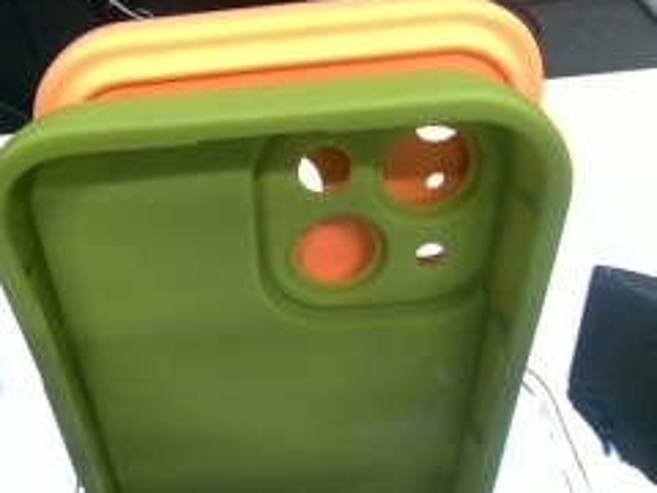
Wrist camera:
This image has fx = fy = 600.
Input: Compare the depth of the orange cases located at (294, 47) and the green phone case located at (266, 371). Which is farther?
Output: The green phone case.
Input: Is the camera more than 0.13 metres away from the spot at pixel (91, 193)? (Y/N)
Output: N.
